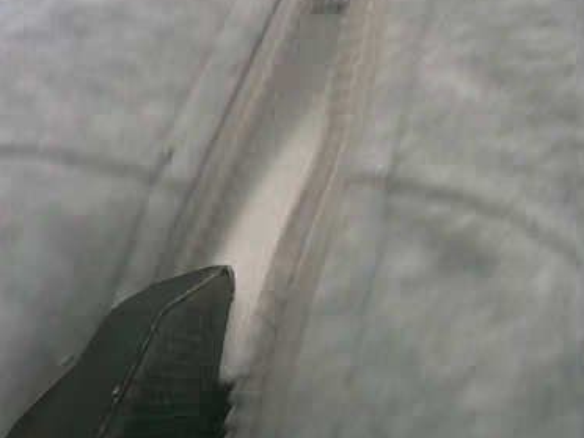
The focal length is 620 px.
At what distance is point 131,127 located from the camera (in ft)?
0.33

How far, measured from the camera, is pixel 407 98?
0.10 meters

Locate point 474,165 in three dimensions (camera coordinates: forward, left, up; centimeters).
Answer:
(9.4, -2.9, 0.8)

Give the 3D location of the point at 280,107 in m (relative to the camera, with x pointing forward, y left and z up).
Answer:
(0.108, 0.002, 0.019)

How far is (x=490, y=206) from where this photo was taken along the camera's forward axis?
90mm

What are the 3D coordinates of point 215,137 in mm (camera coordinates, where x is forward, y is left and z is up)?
(103, 12, 13)

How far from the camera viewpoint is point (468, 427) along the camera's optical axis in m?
0.07

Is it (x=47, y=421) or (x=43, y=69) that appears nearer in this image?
(x=47, y=421)

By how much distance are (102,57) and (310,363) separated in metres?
0.06

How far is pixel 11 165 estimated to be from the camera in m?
0.09

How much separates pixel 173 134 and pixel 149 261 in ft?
0.07

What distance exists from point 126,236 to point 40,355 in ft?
0.07

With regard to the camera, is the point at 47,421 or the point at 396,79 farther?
the point at 396,79

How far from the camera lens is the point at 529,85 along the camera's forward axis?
10.3cm

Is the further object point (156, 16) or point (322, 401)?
point (156, 16)

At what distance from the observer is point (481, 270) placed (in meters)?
0.09

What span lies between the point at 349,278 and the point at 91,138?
45 millimetres

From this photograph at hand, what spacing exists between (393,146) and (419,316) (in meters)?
0.03

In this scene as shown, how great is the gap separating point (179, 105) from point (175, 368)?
46 mm

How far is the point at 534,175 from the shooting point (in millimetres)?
94

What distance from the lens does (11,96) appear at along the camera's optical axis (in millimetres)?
102
